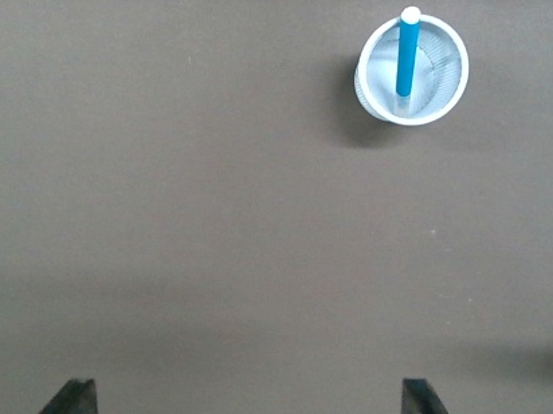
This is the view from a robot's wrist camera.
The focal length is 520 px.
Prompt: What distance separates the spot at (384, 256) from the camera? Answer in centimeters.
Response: 55.3 cm

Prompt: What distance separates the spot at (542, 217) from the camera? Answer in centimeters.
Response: 53.9 cm

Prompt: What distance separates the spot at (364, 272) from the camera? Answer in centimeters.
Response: 55.7 cm

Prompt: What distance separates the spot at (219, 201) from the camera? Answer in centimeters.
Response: 55.2 cm

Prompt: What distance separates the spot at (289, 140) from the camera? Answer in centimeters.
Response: 53.9 cm

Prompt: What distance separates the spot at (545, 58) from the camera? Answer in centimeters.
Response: 51.5 cm

